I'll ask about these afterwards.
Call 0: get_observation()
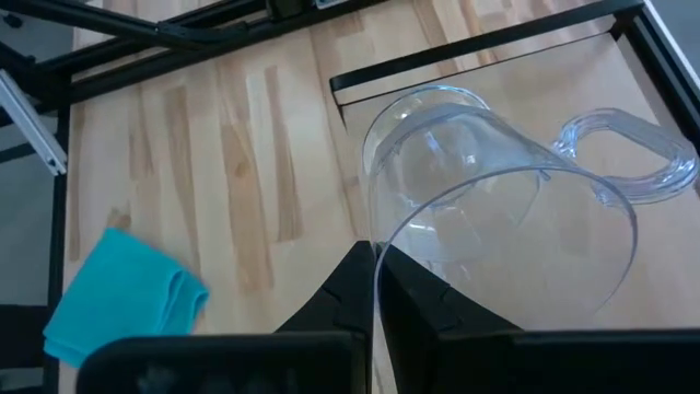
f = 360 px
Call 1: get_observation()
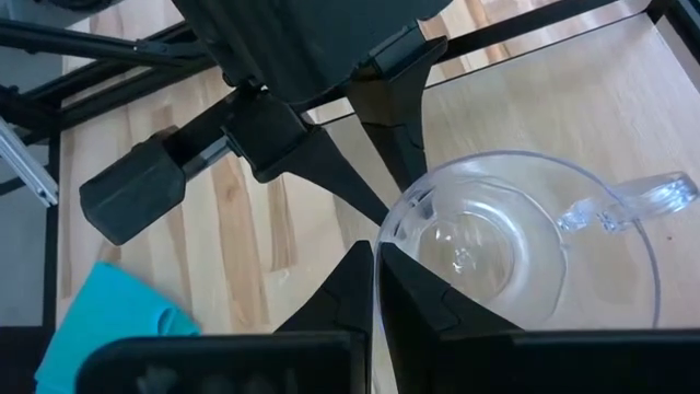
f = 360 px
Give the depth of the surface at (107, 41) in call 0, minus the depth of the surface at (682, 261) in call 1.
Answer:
23.4cm
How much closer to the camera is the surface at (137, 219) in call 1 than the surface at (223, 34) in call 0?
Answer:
36.8cm
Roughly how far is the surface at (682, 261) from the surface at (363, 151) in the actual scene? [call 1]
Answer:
approx. 28.6cm
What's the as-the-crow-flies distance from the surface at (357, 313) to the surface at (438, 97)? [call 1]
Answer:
approx. 34.8cm
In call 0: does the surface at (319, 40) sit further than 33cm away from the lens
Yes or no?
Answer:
yes
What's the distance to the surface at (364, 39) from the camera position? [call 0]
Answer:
approx. 46.1cm
